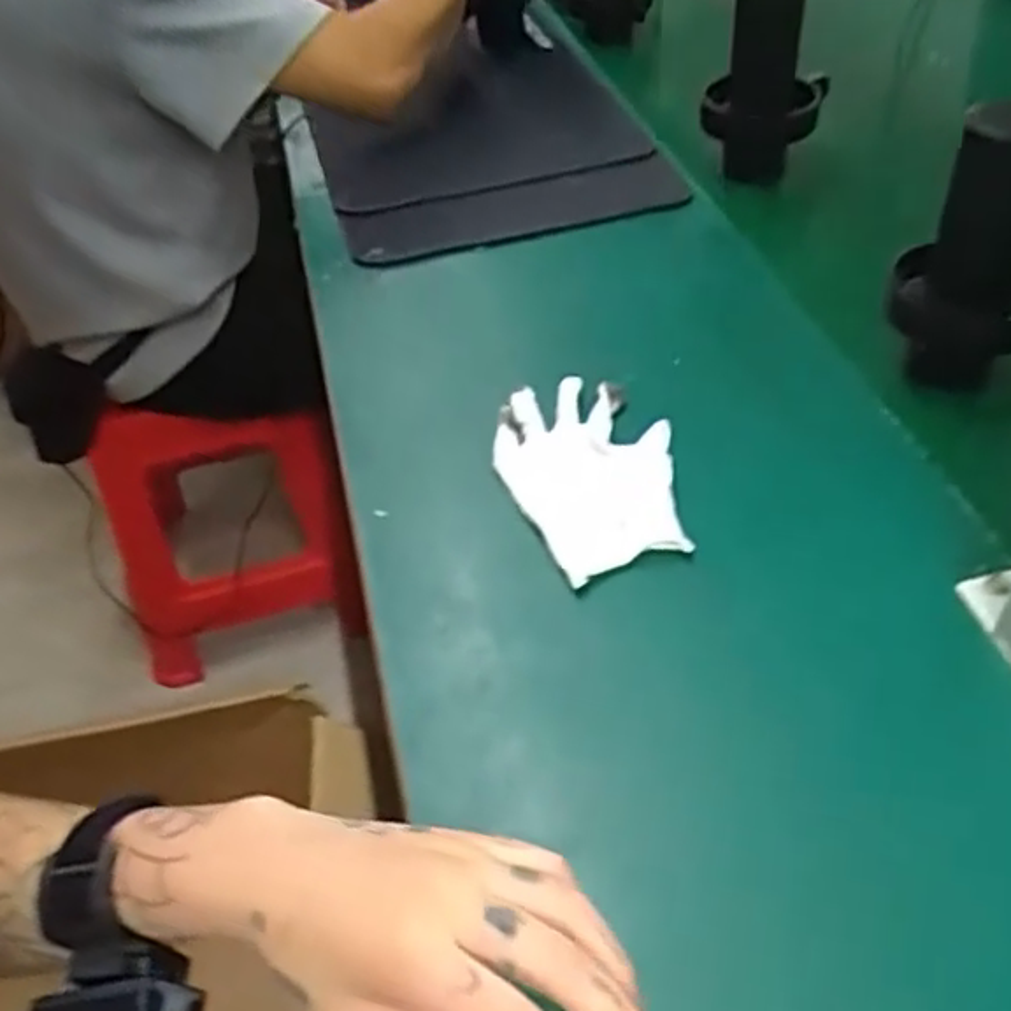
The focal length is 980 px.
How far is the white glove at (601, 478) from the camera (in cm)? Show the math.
Endpoints: (563, 378), (623, 567)
Physical size ≈ 12.3 cm
Apparent size = √((623 - 563)² + (567 - 378)²) = 198 px
Depth = focal length × physical size / apparent size = 980 × 12.3 / 198 = 60.9 cm
